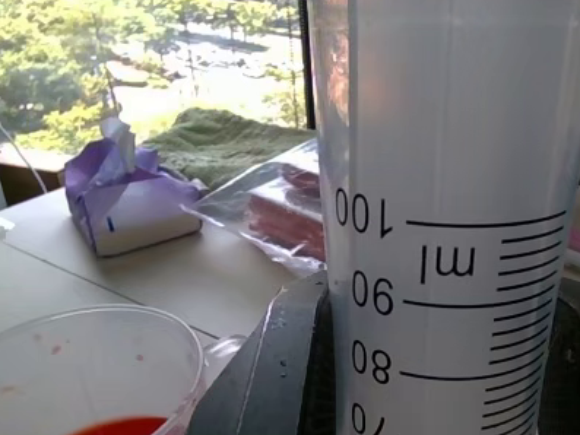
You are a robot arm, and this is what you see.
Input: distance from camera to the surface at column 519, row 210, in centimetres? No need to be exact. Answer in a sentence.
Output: The distance from the camera to the surface at column 519, row 210 is 6 centimeters.
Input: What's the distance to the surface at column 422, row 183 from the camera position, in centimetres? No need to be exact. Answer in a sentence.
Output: The surface at column 422, row 183 has a depth from the camera of 6 centimeters.
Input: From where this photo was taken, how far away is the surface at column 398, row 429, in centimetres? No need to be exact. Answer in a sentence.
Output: The surface at column 398, row 429 lies at roughly 7 centimeters from the camera.
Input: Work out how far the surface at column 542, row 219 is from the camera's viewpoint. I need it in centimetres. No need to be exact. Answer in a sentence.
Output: The image puts the surface at column 542, row 219 at a depth of 6 centimeters.
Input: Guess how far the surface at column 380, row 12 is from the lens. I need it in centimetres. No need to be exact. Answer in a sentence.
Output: The range from the camera to the surface at column 380, row 12 is 6 centimeters.
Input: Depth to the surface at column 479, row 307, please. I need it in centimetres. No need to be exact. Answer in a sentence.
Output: The depth of the surface at column 479, row 307 is 7 centimeters.
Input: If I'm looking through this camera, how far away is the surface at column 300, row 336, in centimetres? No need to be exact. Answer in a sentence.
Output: The estimated depth of the surface at column 300, row 336 from the camera is 7 centimeters.
